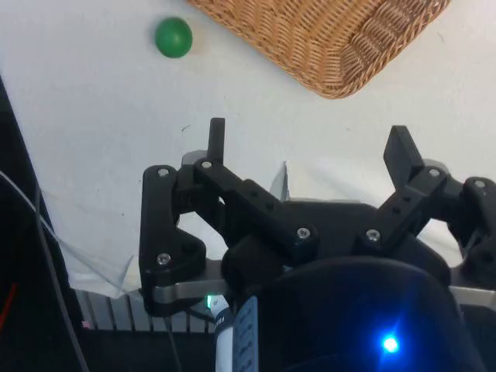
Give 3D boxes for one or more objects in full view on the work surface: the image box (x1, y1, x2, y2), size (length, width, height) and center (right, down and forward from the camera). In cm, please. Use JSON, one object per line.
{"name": "green ball", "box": [155, 18, 192, 58], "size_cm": [3.8, 3.6, 4.1], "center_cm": [-8.3, -17.4, 54.1]}

